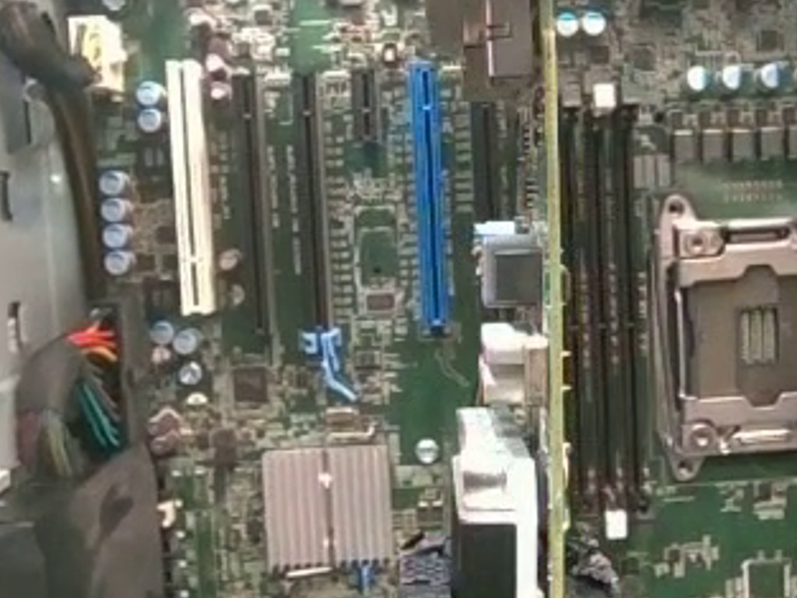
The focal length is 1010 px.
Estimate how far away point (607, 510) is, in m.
0.35
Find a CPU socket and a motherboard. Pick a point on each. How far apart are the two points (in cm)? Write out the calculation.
CPU socket: pixel (752, 314), depth ≈ 36.1 cm
Motherboard: pixel (775, 123), depth ≈ 35.8 cm
Offset in the image plane ≈ 6.9 cm
Depth offset = 36.1 − 35.8 = 0.3 cm
Total distance = √(offset in the image plane² + depth offset²) = √(6.9² + 0.3²) = 6.9 cm
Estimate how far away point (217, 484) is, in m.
0.36
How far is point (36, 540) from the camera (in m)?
0.24
